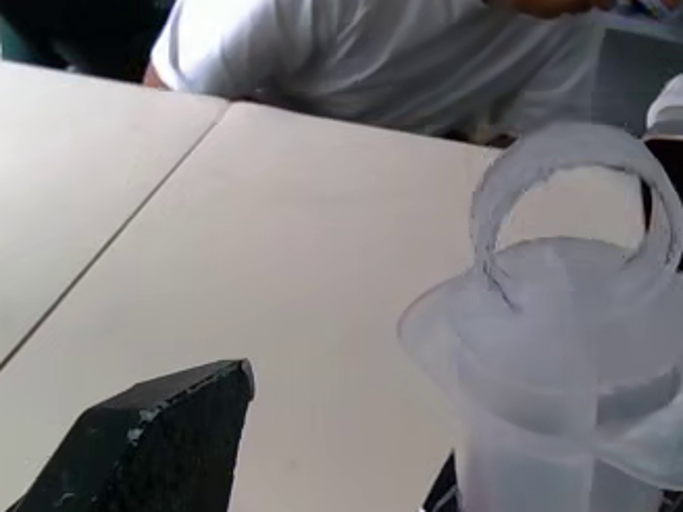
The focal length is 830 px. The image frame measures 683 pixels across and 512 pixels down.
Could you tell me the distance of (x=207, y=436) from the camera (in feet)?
0.29

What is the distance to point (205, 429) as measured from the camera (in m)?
0.09

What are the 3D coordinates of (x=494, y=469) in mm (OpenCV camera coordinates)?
(25, 35, 131)

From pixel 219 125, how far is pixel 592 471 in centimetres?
61.3

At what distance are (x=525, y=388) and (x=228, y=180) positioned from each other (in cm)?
49.5

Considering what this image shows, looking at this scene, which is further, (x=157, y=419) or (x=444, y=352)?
(x=444, y=352)

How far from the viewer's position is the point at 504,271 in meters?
0.13

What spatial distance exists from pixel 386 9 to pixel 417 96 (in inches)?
4.20

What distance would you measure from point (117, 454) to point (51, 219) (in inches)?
19.10

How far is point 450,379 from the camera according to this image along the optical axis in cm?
13.3

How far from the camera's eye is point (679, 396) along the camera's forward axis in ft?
0.41

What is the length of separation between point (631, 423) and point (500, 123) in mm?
902

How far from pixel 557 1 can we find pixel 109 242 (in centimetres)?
53.2

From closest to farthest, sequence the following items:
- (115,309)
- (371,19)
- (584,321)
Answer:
(584,321) → (115,309) → (371,19)

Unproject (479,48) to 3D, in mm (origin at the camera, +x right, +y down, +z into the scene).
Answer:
(156, -231, 926)

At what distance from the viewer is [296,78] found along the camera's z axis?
0.92 meters

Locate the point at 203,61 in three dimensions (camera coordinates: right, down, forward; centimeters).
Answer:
(-13.9, -19.9, 89.5)

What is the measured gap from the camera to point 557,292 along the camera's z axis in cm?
12.3

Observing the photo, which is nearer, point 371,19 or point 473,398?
point 473,398

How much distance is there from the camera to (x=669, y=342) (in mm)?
120

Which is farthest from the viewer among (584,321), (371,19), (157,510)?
(371,19)

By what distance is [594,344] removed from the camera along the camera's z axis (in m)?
0.12

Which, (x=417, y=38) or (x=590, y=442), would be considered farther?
(x=417, y=38)
